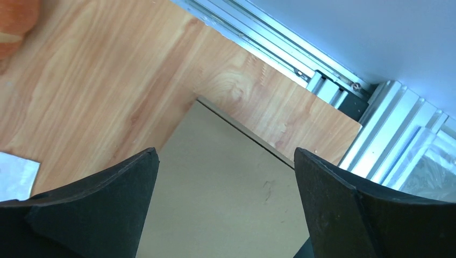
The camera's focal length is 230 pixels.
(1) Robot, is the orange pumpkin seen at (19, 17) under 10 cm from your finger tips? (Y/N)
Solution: N.
